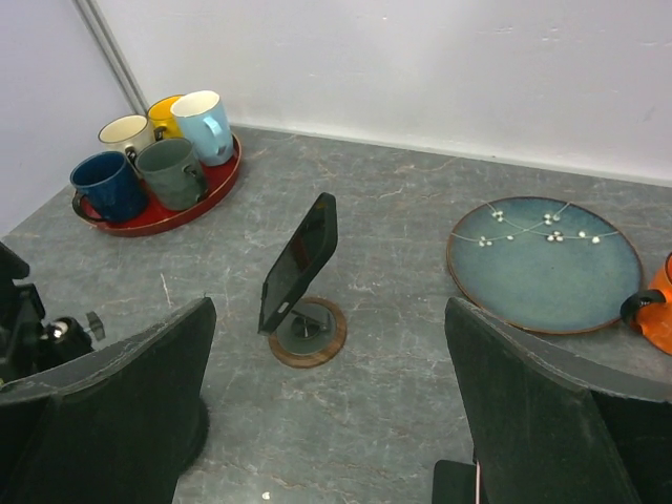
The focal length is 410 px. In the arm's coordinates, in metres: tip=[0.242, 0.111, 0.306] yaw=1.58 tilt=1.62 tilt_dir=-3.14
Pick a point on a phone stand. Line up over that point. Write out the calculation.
Phone stand: at (309, 338)
Spot straight below the gripper: (380, 502)
Offset right in the image ≈ -0.066 m
Offset up in the image ≈ 0.166 m
Image right, in the arm's axes = (cos(yaw), sin(yaw)) = (cos(1.58), sin(1.58)) = (-0.009, 1.000)
Image up, in the arm's axes = (-sin(yaw), cos(yaw)) = (-1.000, -0.009)
Move = offset right · image right + offset up · image up = -0.066 · (-0.009, 1.000) + 0.166 · (-1.000, -0.009) = (-0.165, -0.067) m
Target = tip + move = (0.242, 0.111) + (-0.165, -0.067) = (0.077, 0.044) m
Distance to move = √((-0.165)² + (-0.067)²) = 0.178 m
Lined up already (within 0.02 m)? 0.178 ≥ 0.02, so no
